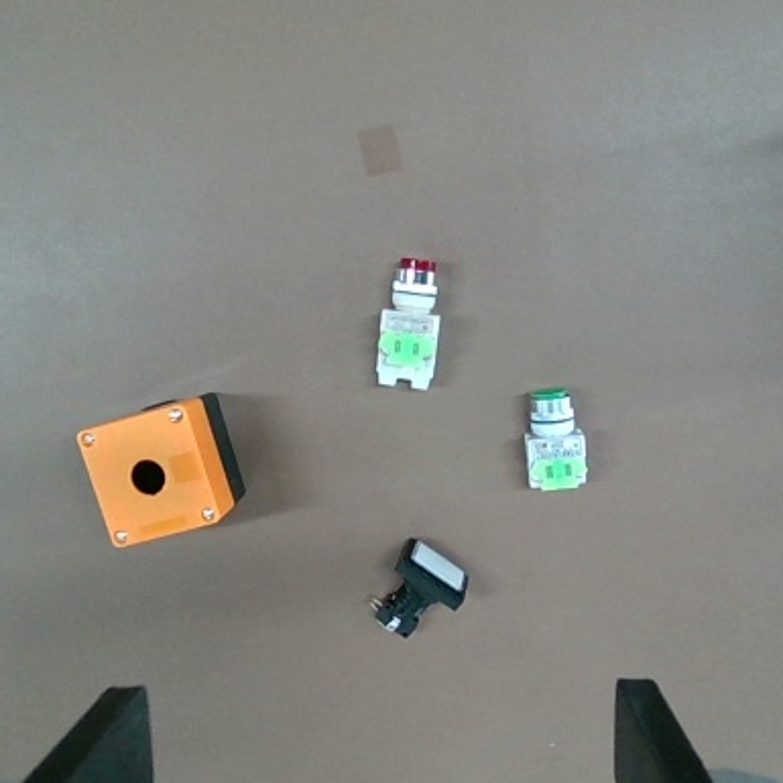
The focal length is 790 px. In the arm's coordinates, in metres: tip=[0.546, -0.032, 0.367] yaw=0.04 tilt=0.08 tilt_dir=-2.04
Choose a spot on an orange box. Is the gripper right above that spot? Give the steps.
Orange box: at (161, 464)
Where the gripper would land: (443, 409)
Gap right in the image ~ -0.170 m
Gap up in the image ~ -0.021 m
Image right, in the arm's axes = (cos(yaw), sin(yaw)) = (cos(0.04), sin(0.04)) = (0.999, 0.040)
Image up, in the arm's axes = (-sin(yaw), cos(yaw)) = (-0.040, 0.999)
Move = gap right * image right + gap up * image up = -0.170 * (0.999, 0.040) + (-0.021) * (-0.040, 0.999) = (-0.169, -0.028) m
Target = tip + move = (0.546, -0.032) + (-0.169, -0.028) = (0.377, -0.060) m
Distance to move = sqrt((-0.169)**2 + (-0.028)**2) = 0.171 m
Lined up (within 0.02 m)? 0.171 >= 0.02, so no
